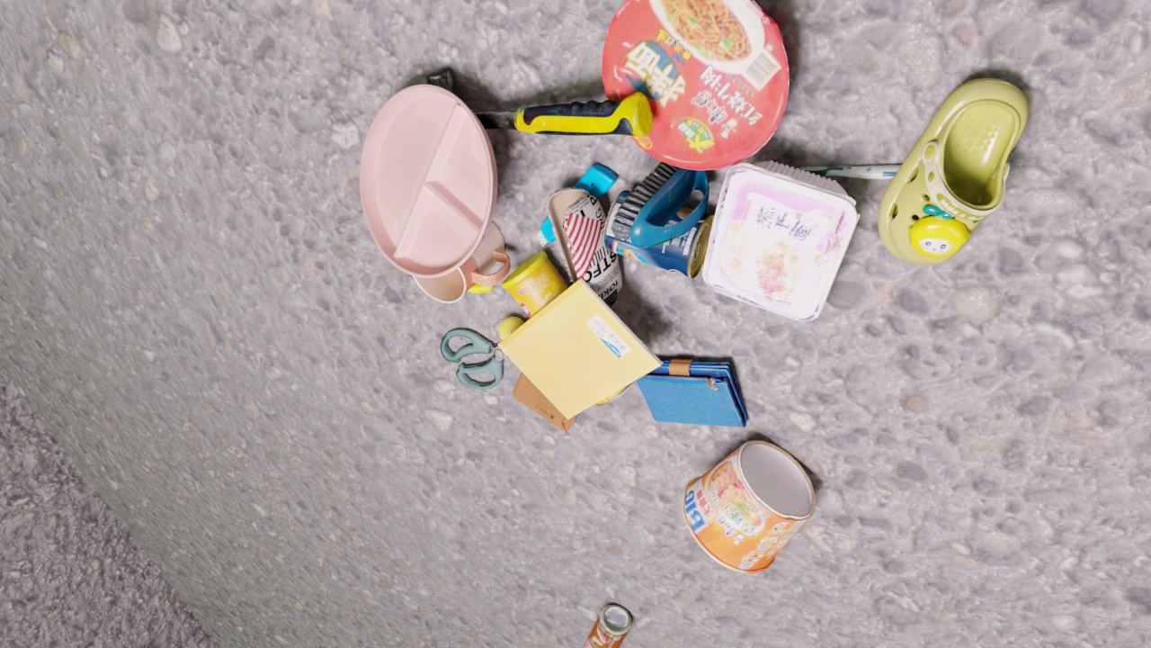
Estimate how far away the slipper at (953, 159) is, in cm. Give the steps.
Opposite edges: (1016, 85), (898, 258)
Physical span across the view ≈ 19.2 cm
Apparent span = √((1016 − 898)² + (258 − 85)²) = 209 px
Focal length ≈ 830 px
Distance from the camera = focal length × physical span ÷ apparent span = 830 × 19.2 ÷ 209 = 76.2 cm
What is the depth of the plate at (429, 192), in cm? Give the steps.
Opposite edges: (428, 84), (428, 276)
Physical span across the view ≈ 23.3 cm
Apparent span = 276 − 84 = 192 px
Distance from the camera = focal length × physical span ÷ apparent span = 830 × 23.3 ÷ 192 = 100.7 cm
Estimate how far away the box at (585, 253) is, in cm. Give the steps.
Opposite edges: (570, 187), (605, 303)
Physical span across the view ≈ 14.8 cm
Apparent span = √((605 − 570)² + (303 − 187)²) = 121 px
Distance from the camera = focal length × physical span ÷ apparent span = 830 × 14.8 ÷ 121 = 101.5 cm
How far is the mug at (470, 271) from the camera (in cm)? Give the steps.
Opposite edges: (422, 291), (502, 236)
Physical span across the view ≈ 12.9 cm
Apparent span = √((502 − 422)² + (291 − 236)²) = 97 px
Distance from the camera = focal length × physical span ÷ apparent span = 830 × 12.9 ÷ 97 = 110.4 cm
